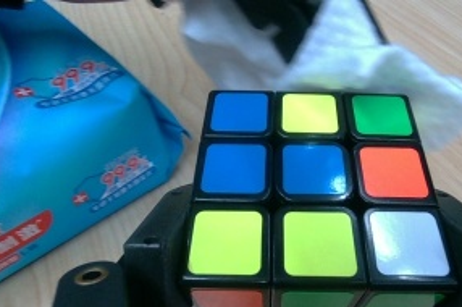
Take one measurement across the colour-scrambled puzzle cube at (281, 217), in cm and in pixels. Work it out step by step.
Actual size ≈ 4.9 cm
Endpoints: (191, 217), (438, 217)
Apparent size = 438 − 191 = 247 px
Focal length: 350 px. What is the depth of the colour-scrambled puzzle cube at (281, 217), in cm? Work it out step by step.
Distance = focal length × actual size ÷ apparent size = 350 × 4.9 ÷ 247 = 6.9 cm
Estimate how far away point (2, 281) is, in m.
0.17
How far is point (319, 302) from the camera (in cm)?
6.8
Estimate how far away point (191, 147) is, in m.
0.23
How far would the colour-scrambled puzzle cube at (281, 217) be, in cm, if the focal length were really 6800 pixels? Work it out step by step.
Distance = focal length × actual size ÷ apparent size = 6800 × 4.9 ÷ 247 = 134.9 cm
